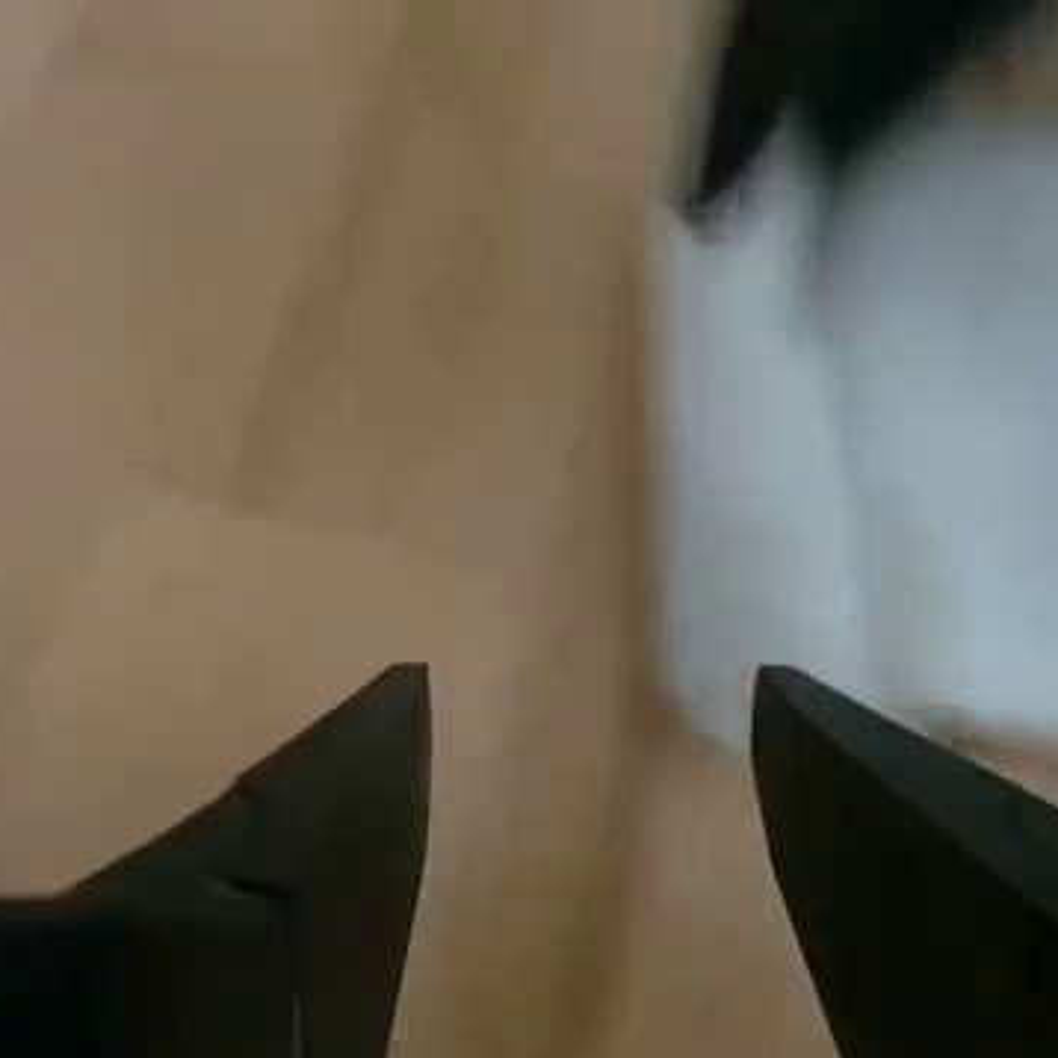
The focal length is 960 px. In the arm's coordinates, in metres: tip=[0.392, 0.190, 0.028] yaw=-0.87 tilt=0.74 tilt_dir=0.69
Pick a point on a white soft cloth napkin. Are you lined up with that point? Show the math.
White soft cloth napkin: at (1035, 444)
Spot straight below the gripper: (573, 746)
Gap right in the image ≈ 0.078 m
Gap up in the image ≈ 0.051 m
Image right, in the arm's axes = (cos(yaw), sin(yaw)) = (cos(-0.87), sin(-0.87)) = (0.645, -0.764)
Image up, in the arm's axes = (-sin(yaw), cos(yaw)) = (0.764, 0.645)
Move = gap right × image right + gap up × image up = 0.078 × (0.645, -0.764) + 0.051 × (0.764, 0.645) = (0.089, -0.027) m
Goal = tip + move = (0.392, 0.190) + (0.089, -0.027) = (0.481, 0.163) m
Length of the move = √(0.089² + (-0.027)²) = 0.093 m
Lined up (within 0.02 m)? 0.093 ≥ 0.02, so no
